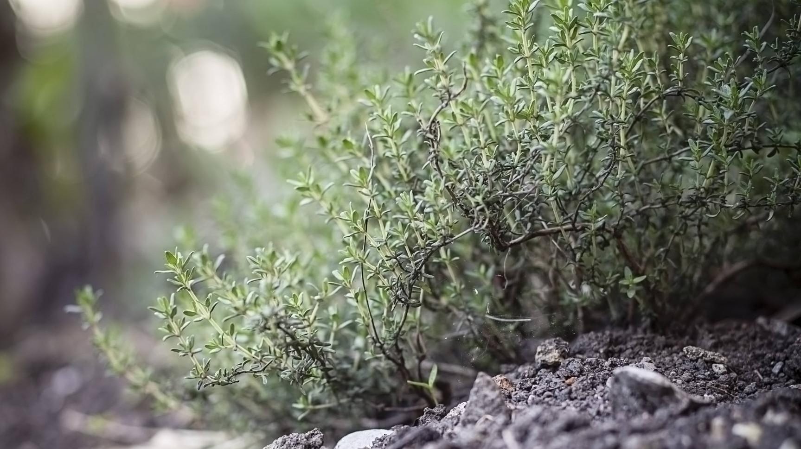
Input: What distance is the point at (501, 182) from the camera at?
Output: 36.9 cm
Input: Report the depth value at the point at (502, 291).
Output: 41.3 cm
Input: Estimate how far from the lens the small rock at (645, 392) is.
Output: 32.3 cm
Input: Estimate how far from the lens the point at (446, 379) is.
Output: 43.4 cm
Input: For this image, is the point at (564, 96) less than 20 cm away from the camera?
Output: nope
Input: dist the point at (501, 182) to the small rock at (645, 392)?
Output: 10.4 cm
